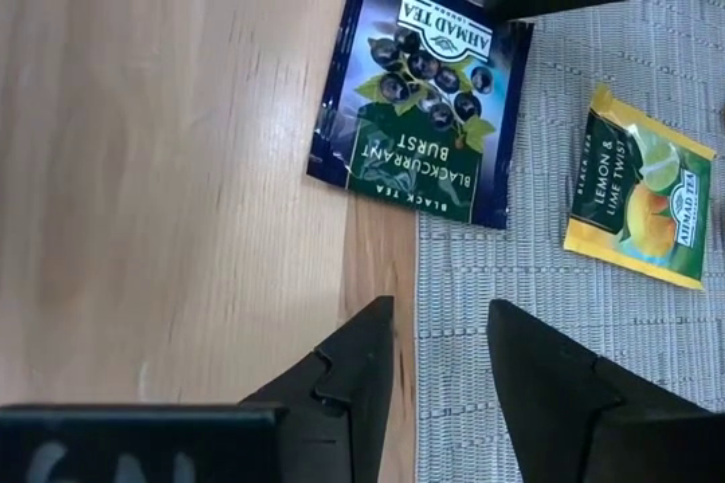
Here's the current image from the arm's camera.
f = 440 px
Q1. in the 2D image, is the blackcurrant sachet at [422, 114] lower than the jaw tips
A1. no

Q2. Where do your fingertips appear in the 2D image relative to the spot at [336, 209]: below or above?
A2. below

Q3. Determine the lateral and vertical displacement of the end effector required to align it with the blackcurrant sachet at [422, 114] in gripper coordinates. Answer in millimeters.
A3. left 7 millimetres and up 48 millimetres

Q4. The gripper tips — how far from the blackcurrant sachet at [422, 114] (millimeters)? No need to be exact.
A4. 64 millimetres

